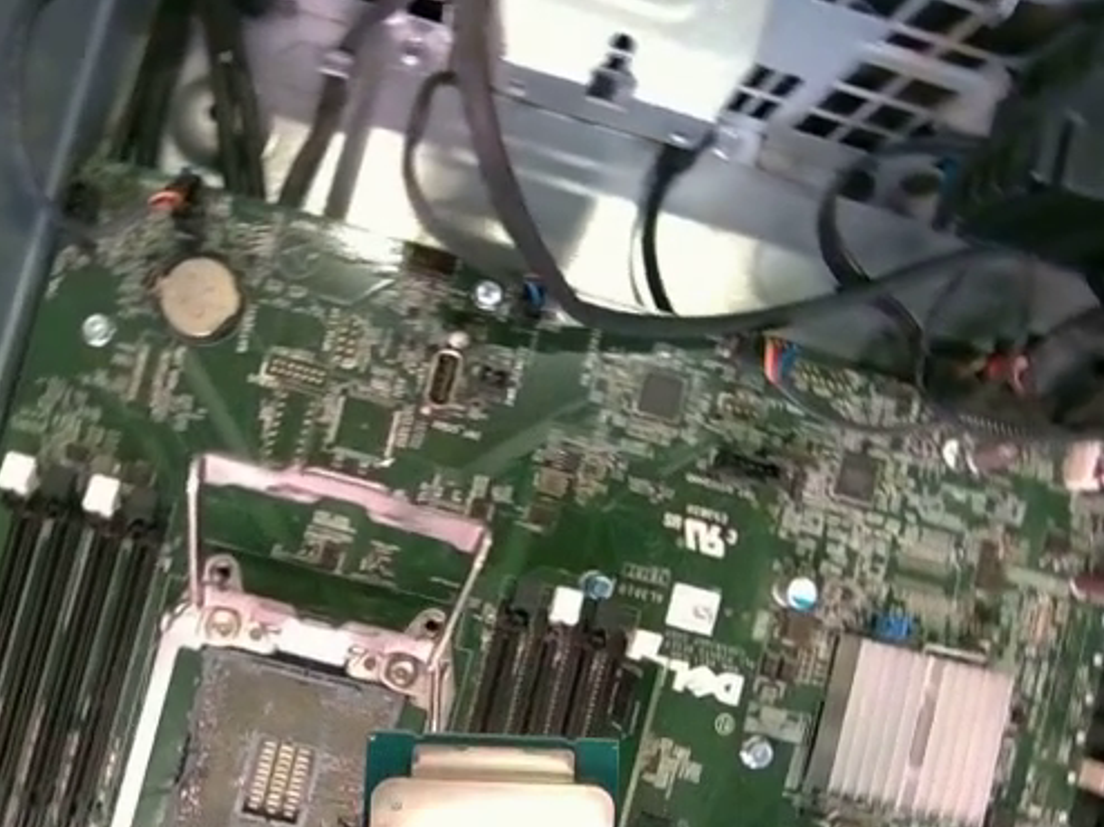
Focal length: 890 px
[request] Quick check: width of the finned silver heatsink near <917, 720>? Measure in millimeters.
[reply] 47mm
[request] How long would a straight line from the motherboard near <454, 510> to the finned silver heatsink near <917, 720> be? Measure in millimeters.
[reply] 133mm
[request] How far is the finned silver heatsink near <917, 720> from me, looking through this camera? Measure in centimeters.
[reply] 22.9cm
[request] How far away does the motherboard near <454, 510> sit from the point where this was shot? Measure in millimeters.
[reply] 233mm
